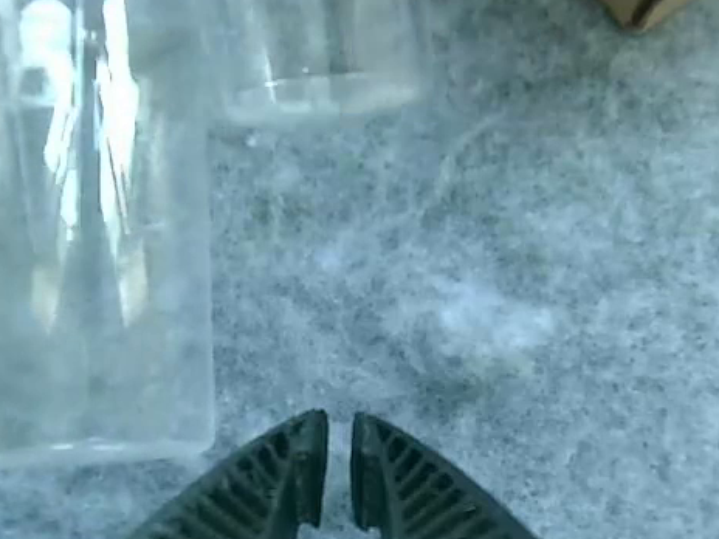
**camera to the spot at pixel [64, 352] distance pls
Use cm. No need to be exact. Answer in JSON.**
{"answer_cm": 14}

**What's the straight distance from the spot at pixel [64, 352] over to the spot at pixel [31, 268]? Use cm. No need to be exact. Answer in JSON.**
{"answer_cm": 2}

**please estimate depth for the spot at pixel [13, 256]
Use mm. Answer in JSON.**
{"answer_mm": 142}

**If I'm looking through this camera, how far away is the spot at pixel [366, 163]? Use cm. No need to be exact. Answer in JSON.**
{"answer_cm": 14}

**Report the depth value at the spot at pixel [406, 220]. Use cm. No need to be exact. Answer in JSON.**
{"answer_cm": 14}

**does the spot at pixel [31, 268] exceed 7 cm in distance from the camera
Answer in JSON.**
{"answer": true}

